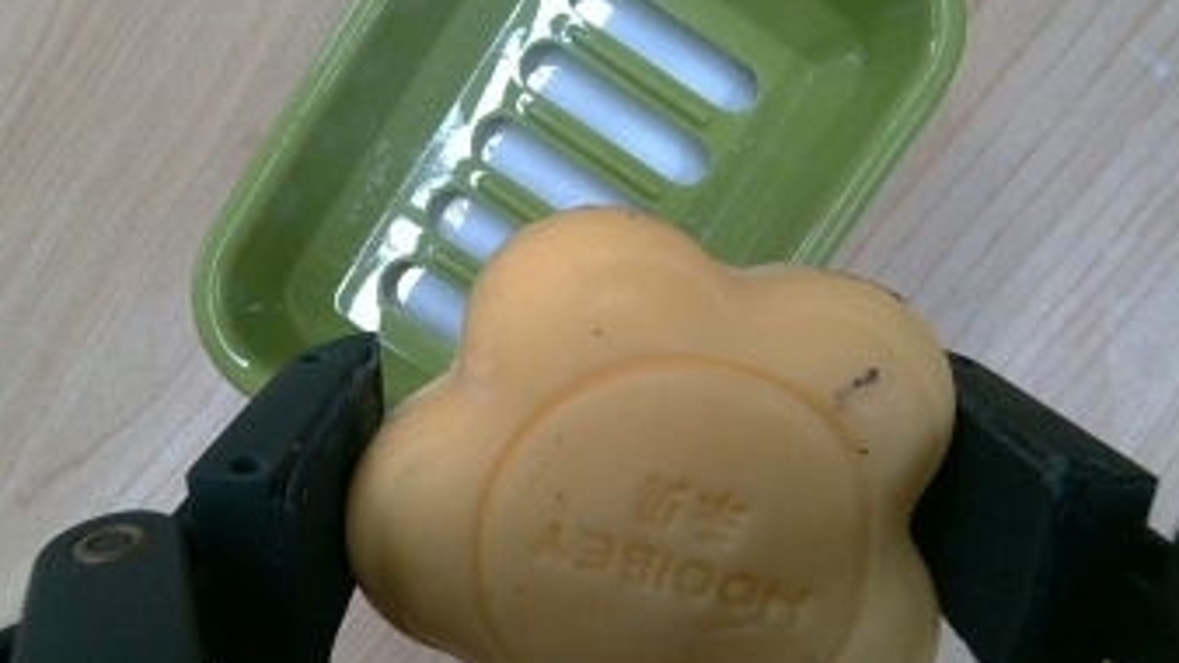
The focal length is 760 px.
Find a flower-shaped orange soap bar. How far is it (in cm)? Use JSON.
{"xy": [636, 490], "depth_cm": 6.0}
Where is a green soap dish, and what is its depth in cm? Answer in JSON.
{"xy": [709, 92], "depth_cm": 14.9}
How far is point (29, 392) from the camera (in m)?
0.168
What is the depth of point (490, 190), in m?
0.149
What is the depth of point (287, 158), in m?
0.124
